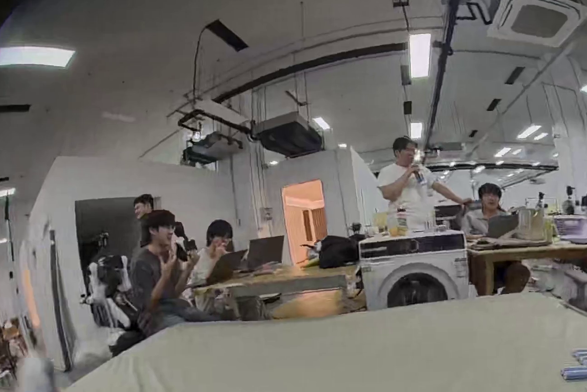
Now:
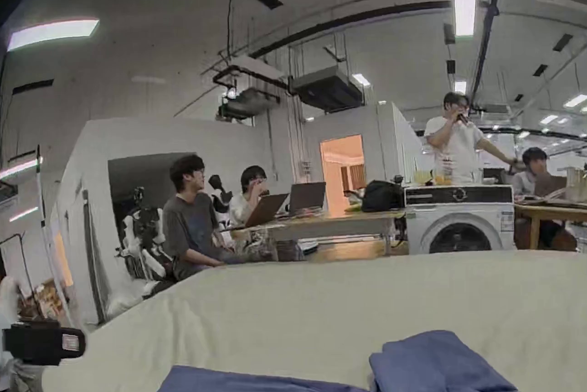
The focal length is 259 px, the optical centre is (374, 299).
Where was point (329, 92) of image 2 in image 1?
[289, 137]
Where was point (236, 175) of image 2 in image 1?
[199, 227]
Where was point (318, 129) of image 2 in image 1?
[280, 174]
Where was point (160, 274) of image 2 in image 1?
[125, 324]
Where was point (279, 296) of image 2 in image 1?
[241, 363]
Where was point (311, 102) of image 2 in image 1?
[273, 148]
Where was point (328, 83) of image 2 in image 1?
[289, 128]
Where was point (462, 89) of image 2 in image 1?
[418, 130]
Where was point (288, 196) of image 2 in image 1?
[248, 252]
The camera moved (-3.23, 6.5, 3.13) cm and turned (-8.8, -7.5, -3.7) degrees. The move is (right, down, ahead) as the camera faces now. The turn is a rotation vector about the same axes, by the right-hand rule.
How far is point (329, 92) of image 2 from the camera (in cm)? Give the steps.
In image 1: (289, 137)
Lens distortion: too large to triangulate
Depth: about 424.1 cm
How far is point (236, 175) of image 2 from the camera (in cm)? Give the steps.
In image 1: (199, 227)
Lens distortion: too large to triangulate
Depth: about 470.3 cm
